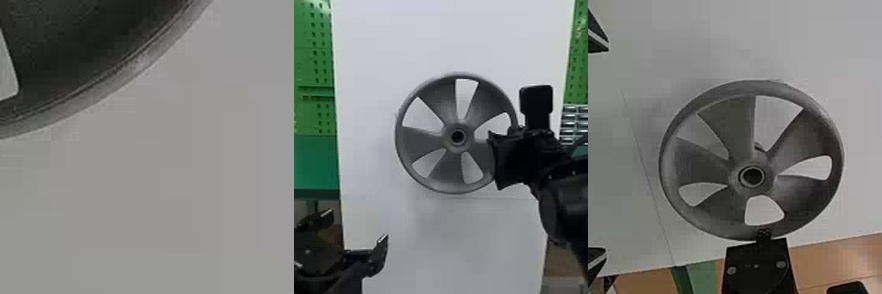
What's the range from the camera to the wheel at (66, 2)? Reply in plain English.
It's roughly 15.0 centimeters from the lens.
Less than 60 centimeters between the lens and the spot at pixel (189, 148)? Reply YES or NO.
YES
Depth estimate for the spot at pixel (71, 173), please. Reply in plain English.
The spot at pixel (71, 173) sits about 25.7 centimeters away.
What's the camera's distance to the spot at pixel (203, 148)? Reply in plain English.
The spot at pixel (203, 148) sits about 27.1 centimeters away.
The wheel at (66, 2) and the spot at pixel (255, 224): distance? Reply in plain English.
Looks like 20.9 centimeters.
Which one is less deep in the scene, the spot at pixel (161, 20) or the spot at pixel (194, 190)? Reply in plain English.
I'd say the spot at pixel (161, 20).
